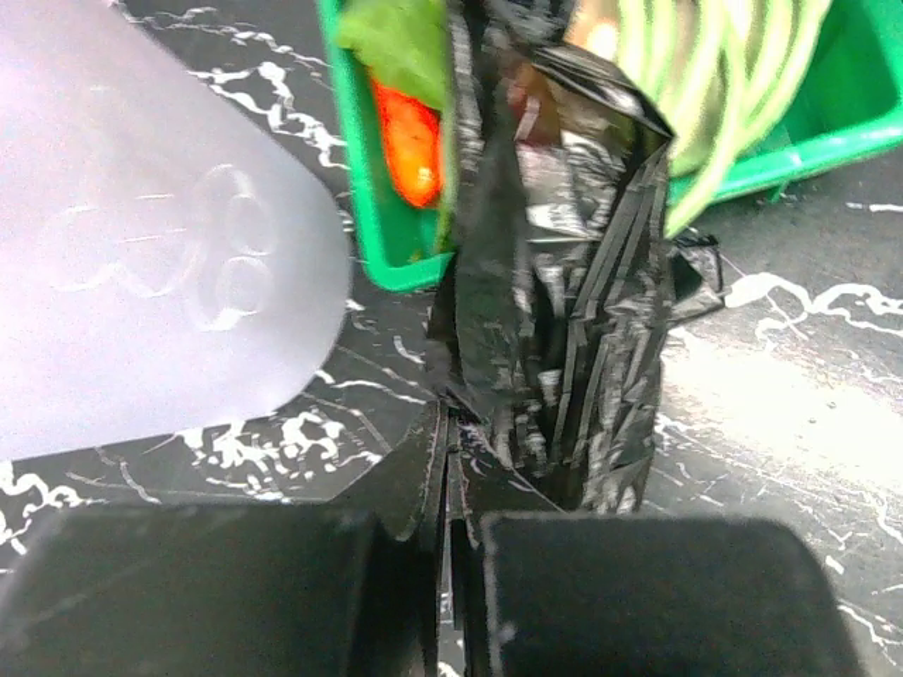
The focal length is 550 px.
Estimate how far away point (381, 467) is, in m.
0.10
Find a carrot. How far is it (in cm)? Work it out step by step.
Position in the image: (409, 126)
Edge pixels: (404, 95), (423, 206)
Size in pixels = sqrt((423 - 404)**2 + (206 - 95)**2) = 113 px
Real size ~ 6.0 cm
Depth = focal length * real size / size in pixels = 550 * 6.0 / 113 = 29.2 cm
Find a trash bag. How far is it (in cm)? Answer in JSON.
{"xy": [566, 282], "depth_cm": 16.1}
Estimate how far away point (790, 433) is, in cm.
26.7
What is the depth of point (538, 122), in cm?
16.0
